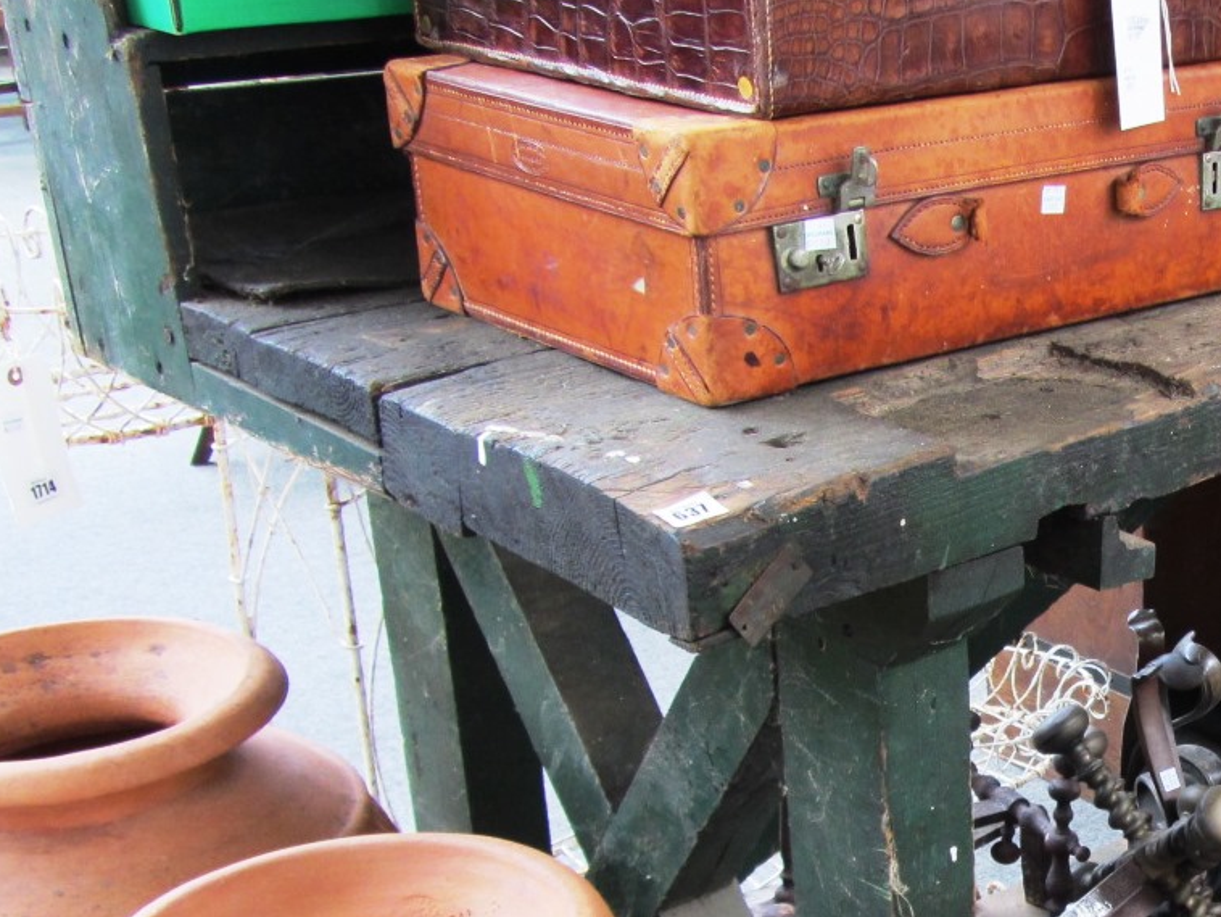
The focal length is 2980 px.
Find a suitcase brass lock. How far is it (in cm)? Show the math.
Position in the image: (828, 232)
Endpoints: (786, 292), (873, 160)
Span in the image = √((873 − 786)² + (292 − 160)²) = 158 px
Physical span ≈ 9.1 cm
Depth = focal length × physical span ÷ span in the image = 2980 × 9.1 ÷ 158 = 171.6 cm
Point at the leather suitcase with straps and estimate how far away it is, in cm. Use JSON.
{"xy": [840, 219], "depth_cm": 169.8}
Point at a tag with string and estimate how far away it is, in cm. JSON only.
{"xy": [1139, 24], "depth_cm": 179.2}
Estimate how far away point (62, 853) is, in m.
1.836
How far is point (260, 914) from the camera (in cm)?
169.7
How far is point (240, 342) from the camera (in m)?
1.846
